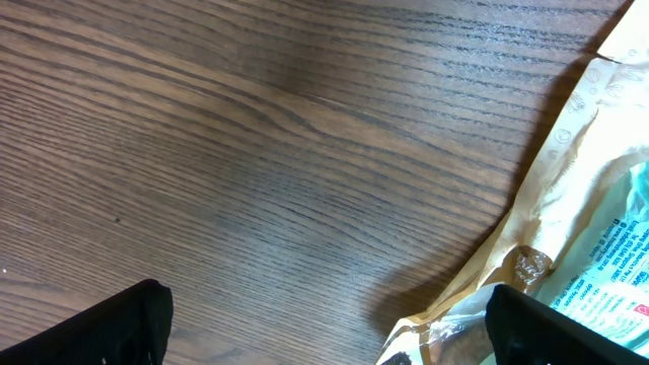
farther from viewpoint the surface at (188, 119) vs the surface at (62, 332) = the surface at (188, 119)
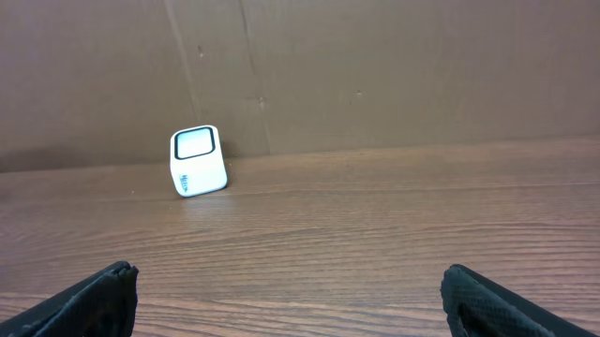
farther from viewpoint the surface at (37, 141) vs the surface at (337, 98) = the surface at (37, 141)
